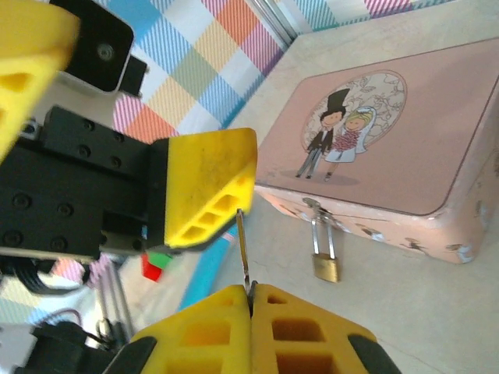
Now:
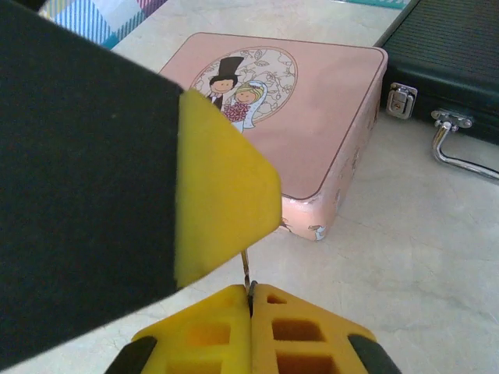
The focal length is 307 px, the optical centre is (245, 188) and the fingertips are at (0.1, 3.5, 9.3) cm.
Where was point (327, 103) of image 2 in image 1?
[444, 110]
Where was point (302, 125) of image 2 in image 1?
[418, 139]
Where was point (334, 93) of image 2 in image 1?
[451, 98]
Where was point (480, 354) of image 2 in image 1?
out of view
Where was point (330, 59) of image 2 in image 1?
[443, 64]
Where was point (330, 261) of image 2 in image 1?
[486, 287]
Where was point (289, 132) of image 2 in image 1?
[404, 149]
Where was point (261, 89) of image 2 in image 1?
[370, 114]
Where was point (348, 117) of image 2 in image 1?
[473, 119]
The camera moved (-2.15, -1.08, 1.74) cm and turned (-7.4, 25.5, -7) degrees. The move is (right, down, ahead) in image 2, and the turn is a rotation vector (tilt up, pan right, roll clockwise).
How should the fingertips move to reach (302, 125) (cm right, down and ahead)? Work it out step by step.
Match in image 1: (418, 139)
Lens distortion: small
Corrected for the turn = (418, 139) rotated by (7.4, -25.5, 7) degrees = (274, 118)
Shift in x = 274 - 302 = -28 px
Pixels from centre = 274 - 245 = 29 px
Depth = (focal length * move right - pixels from centre * move ahead) / shift = (307 * (-2.15) - 29 * 1.74) / (-28) = (-660.05 - 50.46) / (-28) = -710.51 / (-28) = 25.4 cm
Right of the camera = (x - centre x) * depth / focal length = (302 - 245) * 25.4 / 307 = 4.7 cm
Down from the camera = (y - centre y) * depth / focal length = (125 - 188) * 25.4 / 307 = -5.2 cm
Offset = (right, down, depth) - fingertips = (4.7, -5.2, 25.4) - (0.1, 3.5, 9.3) = (4.6, -8.7, 16.1) cm
Between the fingers? no
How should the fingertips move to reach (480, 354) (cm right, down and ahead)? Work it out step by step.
Match in image 1: out of view, so can't triangulate
Estimated depth ≈ 22.2 cm
Right of the camera ≈ 17.1 cm
Down from the camera ≈ 12.2 cm
Offset = (right, down, depth) - fingertips = (17.1, 12.2, 22.2) - (0.1, 3.5, 9.3) = (17.0, 8.7, 12.9) cm
Between the fingers? no
